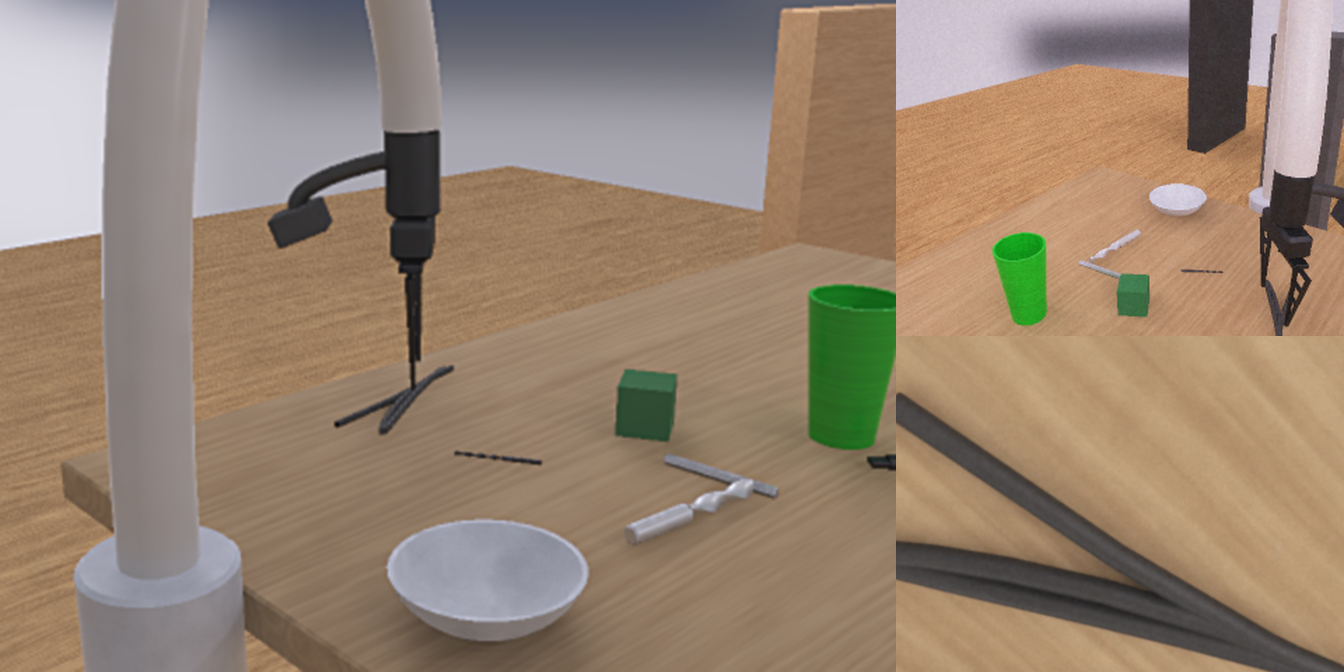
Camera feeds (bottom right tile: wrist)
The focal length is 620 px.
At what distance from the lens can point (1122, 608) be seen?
14.3cm

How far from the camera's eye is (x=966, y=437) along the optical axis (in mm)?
137

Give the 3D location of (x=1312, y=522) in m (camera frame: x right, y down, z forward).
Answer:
(0.043, 0.004, 0.136)

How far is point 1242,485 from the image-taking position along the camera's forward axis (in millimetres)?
135

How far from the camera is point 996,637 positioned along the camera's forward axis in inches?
6.16

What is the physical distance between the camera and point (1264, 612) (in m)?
0.145

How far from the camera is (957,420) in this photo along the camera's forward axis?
0.138m

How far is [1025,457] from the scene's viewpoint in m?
0.139

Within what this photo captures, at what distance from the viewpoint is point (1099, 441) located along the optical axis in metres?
0.135

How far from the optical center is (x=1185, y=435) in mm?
132

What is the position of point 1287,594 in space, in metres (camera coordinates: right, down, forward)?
(0.040, 0.021, 0.143)
